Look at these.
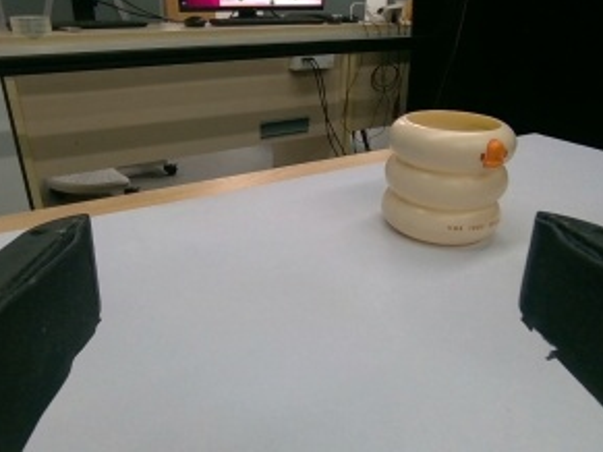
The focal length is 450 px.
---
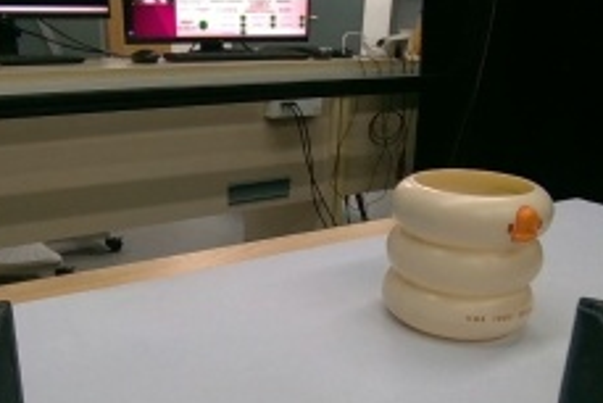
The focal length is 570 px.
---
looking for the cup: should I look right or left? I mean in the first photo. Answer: right
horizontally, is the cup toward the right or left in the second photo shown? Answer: right
